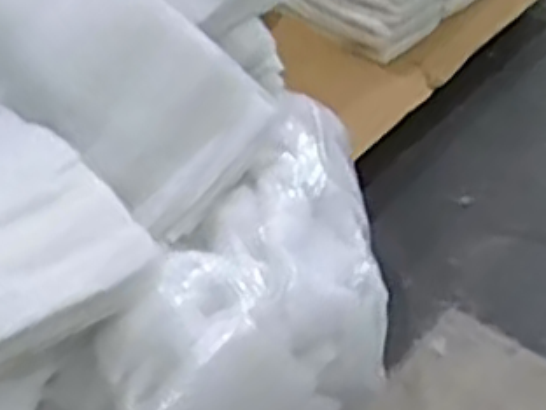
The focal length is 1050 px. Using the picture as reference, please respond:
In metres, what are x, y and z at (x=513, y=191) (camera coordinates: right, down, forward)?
(0.458, -0.025, 1.982)

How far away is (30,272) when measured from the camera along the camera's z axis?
1199mm

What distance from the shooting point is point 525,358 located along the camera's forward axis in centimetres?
172.7

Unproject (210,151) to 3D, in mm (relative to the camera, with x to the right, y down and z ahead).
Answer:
(-84, -72, 1413)

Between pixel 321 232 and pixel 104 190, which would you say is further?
pixel 321 232

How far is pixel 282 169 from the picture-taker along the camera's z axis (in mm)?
1497

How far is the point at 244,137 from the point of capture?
1377 mm

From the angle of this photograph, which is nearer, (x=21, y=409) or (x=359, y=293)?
(x=21, y=409)

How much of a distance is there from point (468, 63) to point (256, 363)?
1.06 metres

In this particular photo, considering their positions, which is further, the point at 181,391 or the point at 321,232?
the point at 321,232

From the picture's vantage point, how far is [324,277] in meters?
1.47

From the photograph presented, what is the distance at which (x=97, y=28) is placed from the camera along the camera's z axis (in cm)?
143.9

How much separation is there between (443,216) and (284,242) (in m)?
0.57

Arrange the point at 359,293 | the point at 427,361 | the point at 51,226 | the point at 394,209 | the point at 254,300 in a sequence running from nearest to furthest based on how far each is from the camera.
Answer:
1. the point at 51,226
2. the point at 254,300
3. the point at 359,293
4. the point at 427,361
5. the point at 394,209

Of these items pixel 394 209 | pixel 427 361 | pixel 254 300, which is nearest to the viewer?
pixel 254 300

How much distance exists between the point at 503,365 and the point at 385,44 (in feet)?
2.25

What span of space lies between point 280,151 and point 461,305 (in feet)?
1.52

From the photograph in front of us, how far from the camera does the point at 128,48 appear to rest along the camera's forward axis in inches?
56.63

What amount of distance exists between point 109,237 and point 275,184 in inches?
11.78

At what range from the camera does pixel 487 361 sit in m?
1.71

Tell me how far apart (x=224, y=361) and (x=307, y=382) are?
7.57 inches

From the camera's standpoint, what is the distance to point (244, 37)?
151.5cm

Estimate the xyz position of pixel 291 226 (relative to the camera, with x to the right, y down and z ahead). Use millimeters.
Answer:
(25, 30, 1436)
